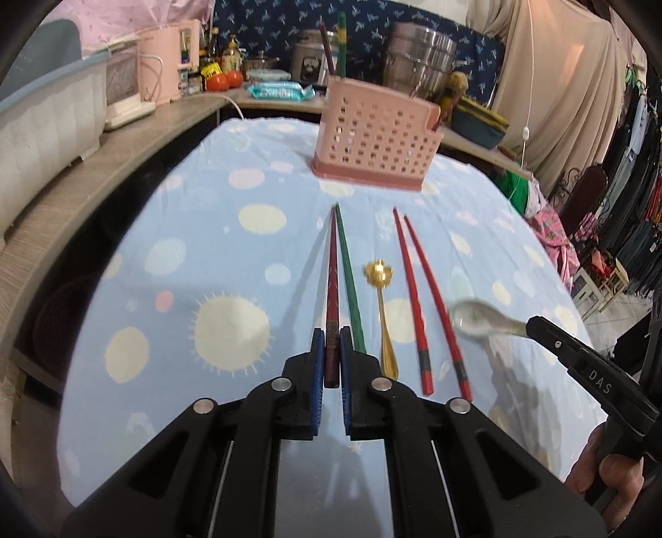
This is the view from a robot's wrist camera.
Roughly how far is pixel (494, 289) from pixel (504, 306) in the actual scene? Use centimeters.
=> Just about 2.7 cm.
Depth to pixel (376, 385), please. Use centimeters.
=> Pixel (376, 385) sits about 7.8 cm away.
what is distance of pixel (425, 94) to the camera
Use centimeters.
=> Maybe 74.2 cm.
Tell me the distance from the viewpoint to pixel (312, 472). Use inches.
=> Somewhere near 4.9 in.
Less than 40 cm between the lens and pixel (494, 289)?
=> yep
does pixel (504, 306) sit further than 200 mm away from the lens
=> yep
